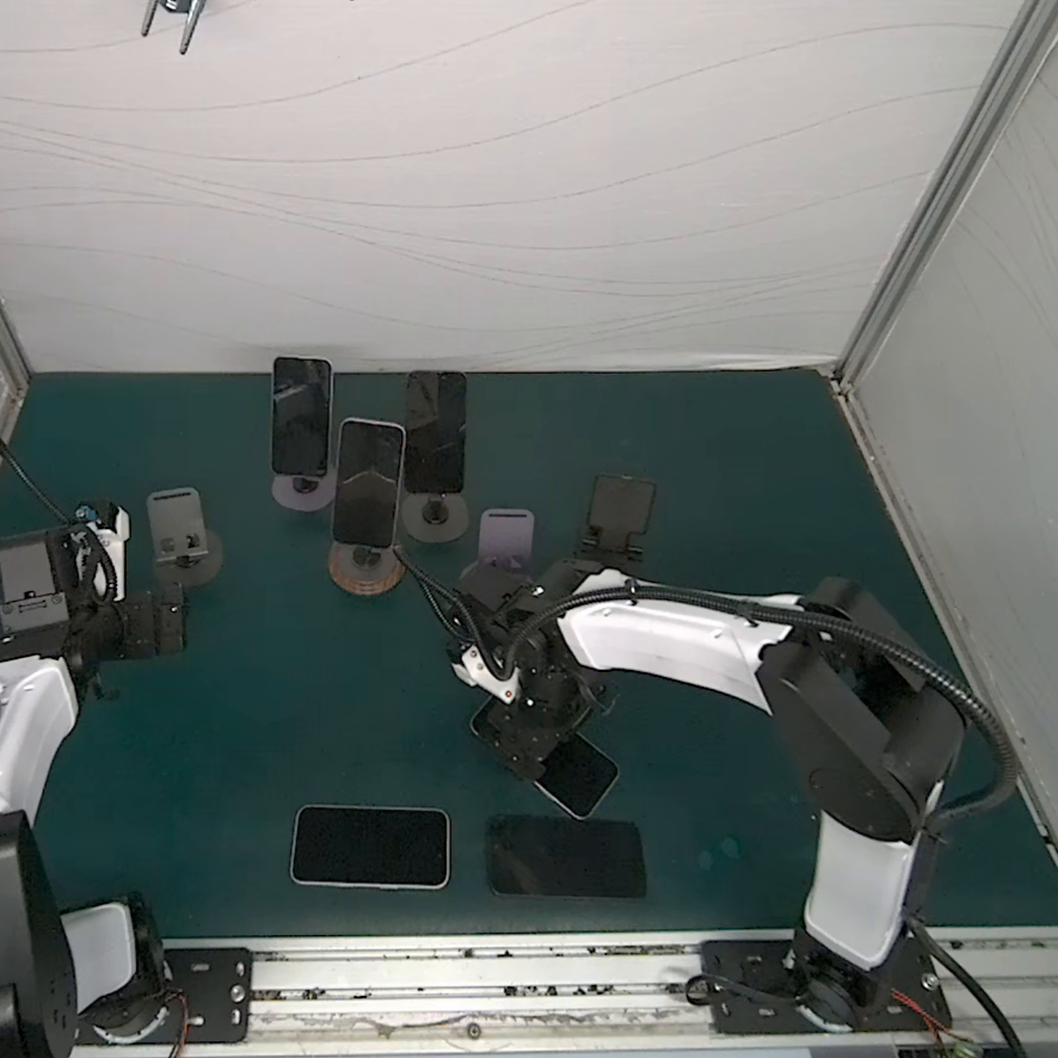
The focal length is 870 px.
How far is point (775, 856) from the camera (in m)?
0.83
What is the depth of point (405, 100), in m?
0.95
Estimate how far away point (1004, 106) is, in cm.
95.0
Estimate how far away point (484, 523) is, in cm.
95.6
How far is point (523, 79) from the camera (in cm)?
94.2
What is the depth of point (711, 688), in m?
0.57
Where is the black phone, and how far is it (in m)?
(530, 853), 0.823 m
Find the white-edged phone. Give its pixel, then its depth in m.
(383, 847), 0.813 m
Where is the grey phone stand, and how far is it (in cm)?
(186, 553), 99.5 cm
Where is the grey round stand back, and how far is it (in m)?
(430, 518), 1.096 m
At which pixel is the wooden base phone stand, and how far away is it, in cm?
(364, 571), 103.7 cm
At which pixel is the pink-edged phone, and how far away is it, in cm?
(371, 457), 94.4 cm
